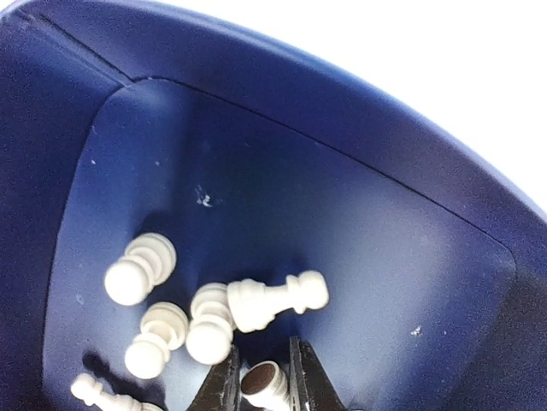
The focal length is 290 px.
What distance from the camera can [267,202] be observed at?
0.293 feet

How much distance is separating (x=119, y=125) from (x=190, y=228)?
41mm

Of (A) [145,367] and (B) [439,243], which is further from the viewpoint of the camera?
(B) [439,243]

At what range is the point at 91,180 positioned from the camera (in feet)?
0.282

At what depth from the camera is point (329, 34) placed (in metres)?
0.085

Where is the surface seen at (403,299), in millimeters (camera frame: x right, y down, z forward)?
(50, 34, 96)

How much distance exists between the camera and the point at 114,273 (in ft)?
0.210

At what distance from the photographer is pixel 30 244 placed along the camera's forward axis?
0.072 m

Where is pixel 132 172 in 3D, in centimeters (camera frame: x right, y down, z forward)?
(-4.3, -1.1, 8.7)

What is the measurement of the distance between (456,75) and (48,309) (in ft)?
0.602

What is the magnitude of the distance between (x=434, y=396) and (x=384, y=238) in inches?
3.43

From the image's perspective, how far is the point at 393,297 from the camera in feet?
0.314

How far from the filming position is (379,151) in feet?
0.233

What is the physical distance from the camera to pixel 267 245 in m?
0.091

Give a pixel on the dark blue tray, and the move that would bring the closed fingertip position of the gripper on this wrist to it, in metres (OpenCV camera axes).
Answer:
(359, 137), offset (0.023, -0.069, -0.025)

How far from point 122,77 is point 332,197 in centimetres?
7.6

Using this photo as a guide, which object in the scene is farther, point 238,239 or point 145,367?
point 238,239
